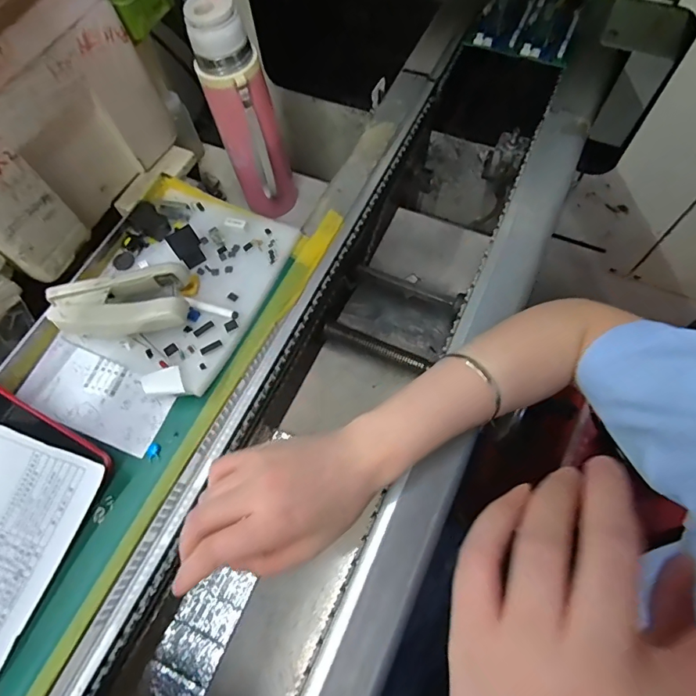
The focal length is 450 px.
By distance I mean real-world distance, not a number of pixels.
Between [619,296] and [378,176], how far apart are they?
1.570 feet

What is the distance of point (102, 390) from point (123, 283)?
96 millimetres

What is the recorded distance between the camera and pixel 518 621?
5.57 inches

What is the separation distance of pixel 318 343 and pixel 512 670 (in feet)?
1.332

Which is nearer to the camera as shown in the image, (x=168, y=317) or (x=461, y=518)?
(x=168, y=317)

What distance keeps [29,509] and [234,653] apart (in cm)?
21.8

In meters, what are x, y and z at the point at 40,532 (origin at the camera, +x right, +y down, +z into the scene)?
(-0.231, 0.138, 0.342)

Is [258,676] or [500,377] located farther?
[258,676]

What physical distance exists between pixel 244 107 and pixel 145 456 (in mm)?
353

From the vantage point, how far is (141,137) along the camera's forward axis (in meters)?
0.533

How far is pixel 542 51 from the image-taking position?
55.2 cm

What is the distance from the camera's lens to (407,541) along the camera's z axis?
0.348 metres

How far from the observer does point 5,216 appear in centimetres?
42.8

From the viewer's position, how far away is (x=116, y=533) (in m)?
0.351

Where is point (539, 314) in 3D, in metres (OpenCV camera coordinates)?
(0.142, -0.025, 0.336)

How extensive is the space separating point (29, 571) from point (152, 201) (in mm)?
341

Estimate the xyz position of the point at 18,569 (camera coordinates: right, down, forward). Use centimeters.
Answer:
(-24.3, 16.3, 33.5)

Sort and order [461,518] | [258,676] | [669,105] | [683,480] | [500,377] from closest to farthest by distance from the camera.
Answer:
[683,480] < [500,377] < [258,676] < [669,105] < [461,518]

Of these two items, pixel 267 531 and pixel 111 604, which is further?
pixel 111 604

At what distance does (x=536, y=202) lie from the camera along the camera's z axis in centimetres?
46.4

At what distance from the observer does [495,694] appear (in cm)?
14.5

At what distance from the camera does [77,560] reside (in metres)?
0.344

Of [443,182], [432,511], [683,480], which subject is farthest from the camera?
[443,182]
